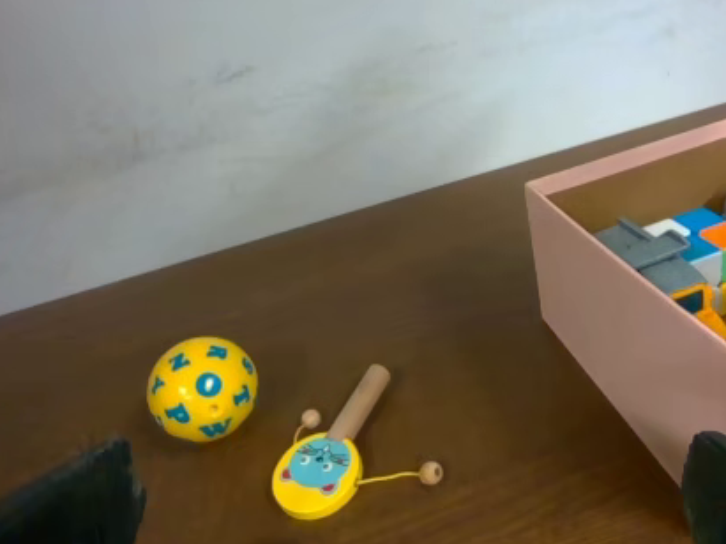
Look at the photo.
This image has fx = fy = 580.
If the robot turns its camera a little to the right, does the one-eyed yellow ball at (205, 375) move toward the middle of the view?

no

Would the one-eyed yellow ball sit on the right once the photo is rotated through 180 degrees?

yes

